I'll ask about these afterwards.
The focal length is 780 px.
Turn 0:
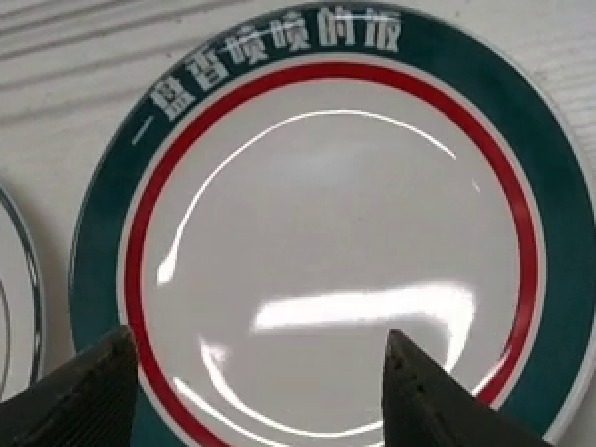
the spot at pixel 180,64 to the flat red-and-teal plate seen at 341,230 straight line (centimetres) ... 9
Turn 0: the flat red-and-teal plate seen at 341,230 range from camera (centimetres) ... 30
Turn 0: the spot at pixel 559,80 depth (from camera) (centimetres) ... 28
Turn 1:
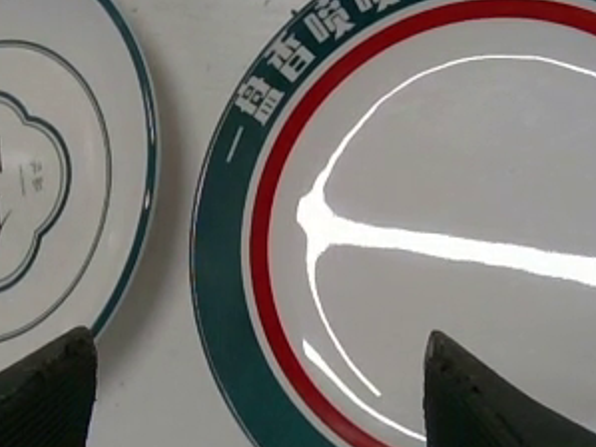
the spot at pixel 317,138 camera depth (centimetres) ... 28
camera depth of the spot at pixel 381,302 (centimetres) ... 27
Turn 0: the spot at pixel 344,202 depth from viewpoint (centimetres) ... 30
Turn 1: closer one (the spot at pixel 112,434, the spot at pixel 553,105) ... spot at pixel 553,105
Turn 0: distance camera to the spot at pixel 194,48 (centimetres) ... 34
